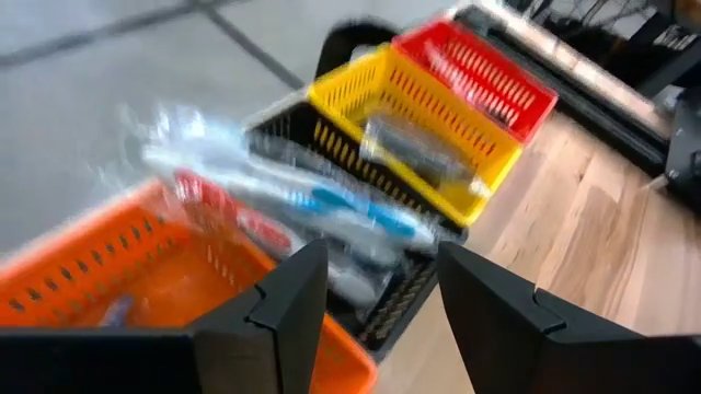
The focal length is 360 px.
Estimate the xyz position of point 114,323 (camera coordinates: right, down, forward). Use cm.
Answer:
(-12.9, 6.7, 19.1)

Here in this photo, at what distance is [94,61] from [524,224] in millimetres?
1669

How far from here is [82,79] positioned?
1.315m

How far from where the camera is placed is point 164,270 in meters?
0.219

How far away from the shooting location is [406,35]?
34.2 centimetres

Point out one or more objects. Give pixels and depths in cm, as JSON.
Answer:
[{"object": "black bin", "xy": [412, 296], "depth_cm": 21.0}, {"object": "orange bin", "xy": [133, 273], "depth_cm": 20.7}]

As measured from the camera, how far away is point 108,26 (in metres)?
1.495

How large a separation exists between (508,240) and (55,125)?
4.796 feet

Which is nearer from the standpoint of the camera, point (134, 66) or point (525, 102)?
point (525, 102)

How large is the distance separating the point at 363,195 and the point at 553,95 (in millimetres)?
265

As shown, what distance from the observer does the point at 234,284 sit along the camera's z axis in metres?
0.224

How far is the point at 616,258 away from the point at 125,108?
4.931ft

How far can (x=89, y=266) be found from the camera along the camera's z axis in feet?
0.593

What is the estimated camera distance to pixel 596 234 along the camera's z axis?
1.158ft

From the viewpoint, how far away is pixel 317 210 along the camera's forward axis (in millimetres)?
207

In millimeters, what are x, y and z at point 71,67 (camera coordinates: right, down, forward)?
(-1063, -504, 1328)

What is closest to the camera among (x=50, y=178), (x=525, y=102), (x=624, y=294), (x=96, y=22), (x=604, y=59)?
(x=624, y=294)

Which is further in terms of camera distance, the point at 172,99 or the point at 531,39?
the point at 172,99
